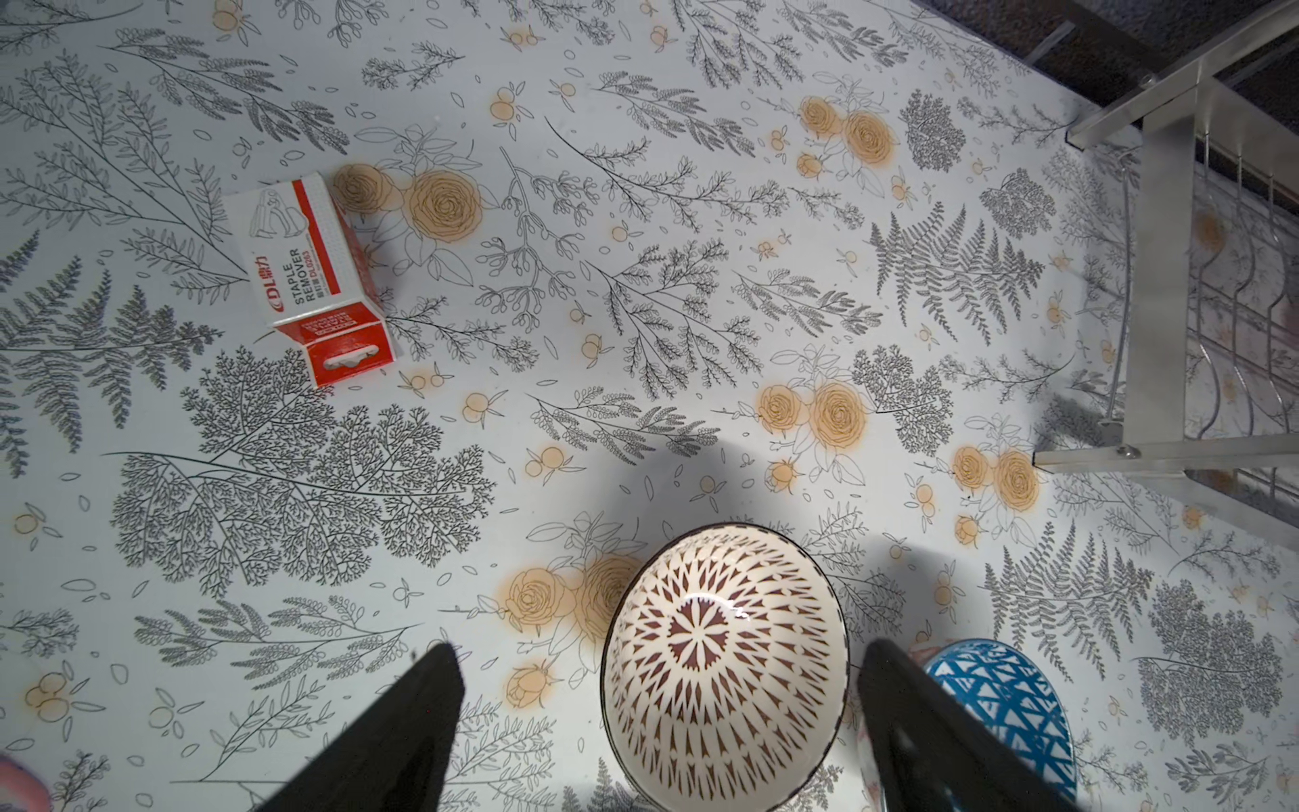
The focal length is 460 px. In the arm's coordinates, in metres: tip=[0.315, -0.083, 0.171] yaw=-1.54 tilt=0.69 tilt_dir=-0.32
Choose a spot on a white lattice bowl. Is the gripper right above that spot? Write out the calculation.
White lattice bowl: pixel (724, 666)
Spot straight below the gripper: (576, 557)
Offset right in the image: about 0.075 m
Offset up in the image: about -0.052 m
Image right, in the arm's axes = (cos(yaw), sin(yaw)) = (cos(-1.54), sin(-1.54)) = (0.031, -1.000)
Image up, in the arm's axes = (-sin(yaw), cos(yaw)) = (1.000, 0.031)
Move = offset right * image right + offset up * image up = 0.075 * (0.031, -1.000) + (-0.052) * (1.000, 0.031) = (-0.050, -0.077) m
Goal = tip + move = (0.315, -0.083) + (-0.050, -0.077) = (0.265, -0.160) m
Distance to move = sqrt((-0.050)^2 + (-0.077)^2) = 0.092 m
Lined up (within 0.02 m)? 0.092 >= 0.02, so no
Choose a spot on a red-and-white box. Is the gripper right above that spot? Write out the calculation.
Red-and-white box: pixel (304, 258)
Spot straight below the gripper: (576, 557)
Offset right in the image: about -0.126 m
Offset up in the image: about 0.129 m
Image right, in the arm's axes = (cos(yaw), sin(yaw)) = (cos(-1.54), sin(-1.54)) = (0.031, -1.000)
Image up, in the arm's axes = (-sin(yaw), cos(yaw)) = (1.000, 0.031)
Move = offset right * image right + offset up * image up = -0.126 * (0.031, -1.000) + 0.129 * (1.000, 0.031) = (0.125, 0.130) m
Goal = tip + move = (0.315, -0.083) + (0.125, 0.130) = (0.440, 0.047) m
Distance to move = sqrt(0.125^2 + 0.130^2) = 0.180 m
Lined up (within 0.02 m)? 0.180 >= 0.02, so no
